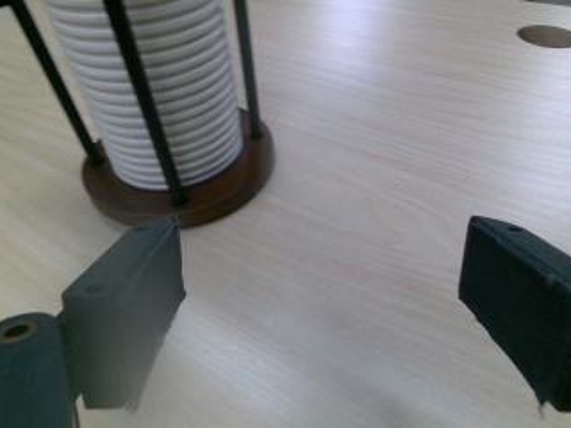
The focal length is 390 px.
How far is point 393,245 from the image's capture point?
0.18 metres

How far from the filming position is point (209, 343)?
0.499ft

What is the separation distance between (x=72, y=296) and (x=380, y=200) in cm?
16.4

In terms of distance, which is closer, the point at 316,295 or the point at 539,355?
the point at 539,355

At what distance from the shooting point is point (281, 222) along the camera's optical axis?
0.638ft

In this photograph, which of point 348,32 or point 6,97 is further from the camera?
point 348,32

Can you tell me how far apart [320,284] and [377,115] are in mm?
139

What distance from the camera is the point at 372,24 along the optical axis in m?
0.37

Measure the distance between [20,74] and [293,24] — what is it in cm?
24.4

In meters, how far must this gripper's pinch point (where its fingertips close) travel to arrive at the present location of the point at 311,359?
0.06

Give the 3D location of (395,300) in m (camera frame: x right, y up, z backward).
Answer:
(0.046, -0.036, -0.161)

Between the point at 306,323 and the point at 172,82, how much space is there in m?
0.11

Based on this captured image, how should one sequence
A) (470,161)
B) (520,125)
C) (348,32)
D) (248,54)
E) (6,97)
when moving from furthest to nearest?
(348,32) → (6,97) → (520,125) → (470,161) → (248,54)

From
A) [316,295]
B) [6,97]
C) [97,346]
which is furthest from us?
[6,97]

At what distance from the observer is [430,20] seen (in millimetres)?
368

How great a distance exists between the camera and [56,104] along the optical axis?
0.937ft

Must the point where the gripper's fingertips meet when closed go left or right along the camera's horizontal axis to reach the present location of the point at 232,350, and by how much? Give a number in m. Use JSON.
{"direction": "left", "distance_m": 0.029}

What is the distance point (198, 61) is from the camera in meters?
0.16

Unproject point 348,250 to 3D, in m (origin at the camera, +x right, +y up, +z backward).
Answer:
(0.029, -0.017, -0.180)

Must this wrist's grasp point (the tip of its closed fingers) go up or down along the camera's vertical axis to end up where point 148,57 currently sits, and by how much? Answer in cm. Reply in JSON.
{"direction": "up", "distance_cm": 6.8}

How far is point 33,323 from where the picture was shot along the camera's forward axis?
59mm

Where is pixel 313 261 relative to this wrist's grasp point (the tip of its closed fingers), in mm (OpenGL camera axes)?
(3, -15, -65)

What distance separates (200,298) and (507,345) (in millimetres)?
119

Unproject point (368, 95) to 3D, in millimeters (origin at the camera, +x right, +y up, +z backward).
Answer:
(59, 85, -276)

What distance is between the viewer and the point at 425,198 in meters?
0.20

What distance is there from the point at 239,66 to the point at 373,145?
142mm
